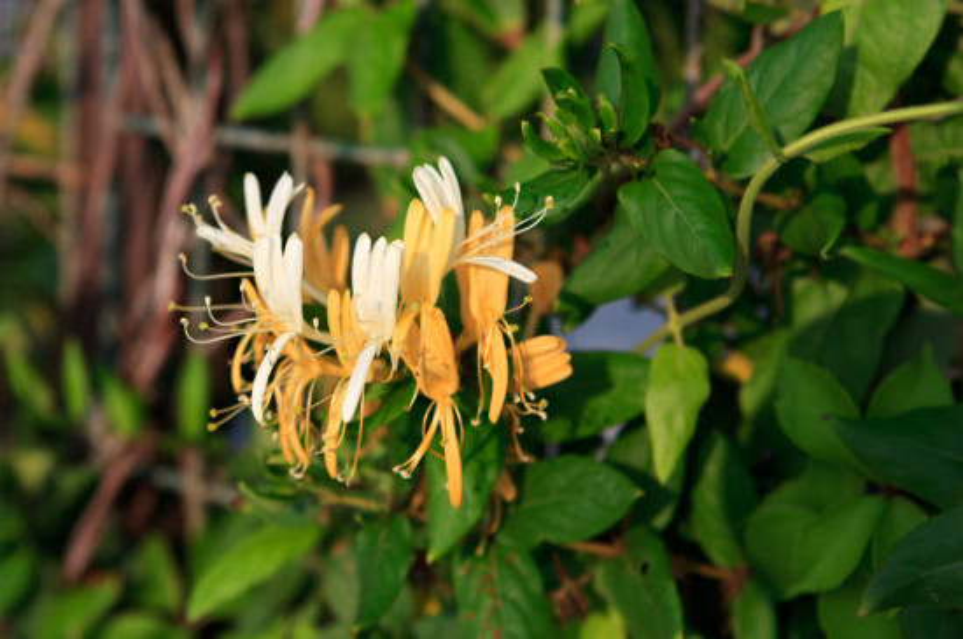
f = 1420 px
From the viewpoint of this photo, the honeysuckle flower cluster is 8.8 inches away.
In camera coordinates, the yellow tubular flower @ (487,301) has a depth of 9.5 inches.
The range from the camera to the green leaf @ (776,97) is 9.7 inches.
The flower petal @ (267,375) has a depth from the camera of 8.9 inches.
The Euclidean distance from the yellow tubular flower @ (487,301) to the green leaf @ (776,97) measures 2.4 inches.
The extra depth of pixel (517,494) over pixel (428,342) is 1.8 inches.
